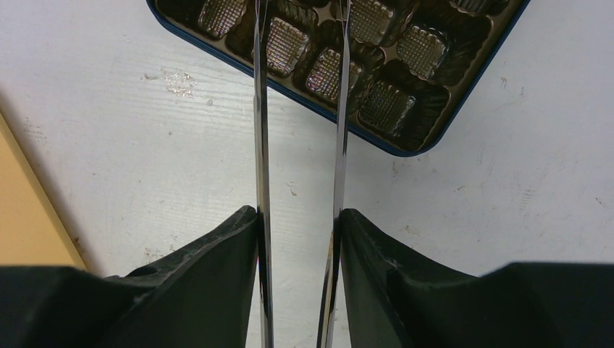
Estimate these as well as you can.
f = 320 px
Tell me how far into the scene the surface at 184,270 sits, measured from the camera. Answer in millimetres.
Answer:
71
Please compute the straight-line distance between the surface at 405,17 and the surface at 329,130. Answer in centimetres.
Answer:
8.8
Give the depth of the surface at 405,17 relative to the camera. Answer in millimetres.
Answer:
184
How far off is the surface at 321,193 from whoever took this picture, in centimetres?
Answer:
24.2
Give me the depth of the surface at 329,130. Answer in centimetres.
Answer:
23.3
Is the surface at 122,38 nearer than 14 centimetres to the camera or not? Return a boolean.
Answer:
False
